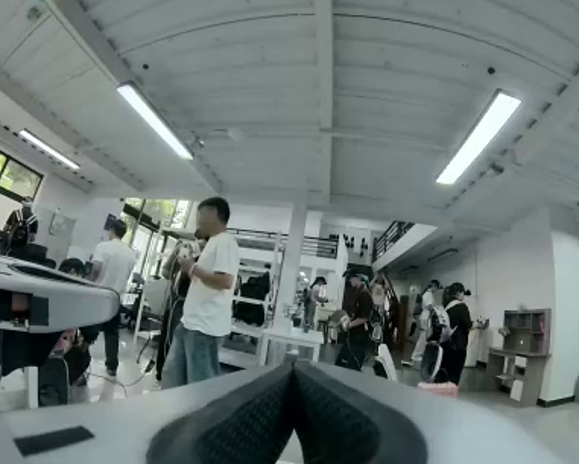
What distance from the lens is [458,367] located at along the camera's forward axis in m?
2.11

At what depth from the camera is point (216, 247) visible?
57.25 inches

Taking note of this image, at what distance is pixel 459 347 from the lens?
2.14 meters

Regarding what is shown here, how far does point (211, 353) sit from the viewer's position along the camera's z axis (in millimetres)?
1312

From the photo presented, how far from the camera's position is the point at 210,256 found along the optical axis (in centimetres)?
144.1

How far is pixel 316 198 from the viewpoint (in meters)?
3.87

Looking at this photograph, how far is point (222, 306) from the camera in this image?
55.02 inches
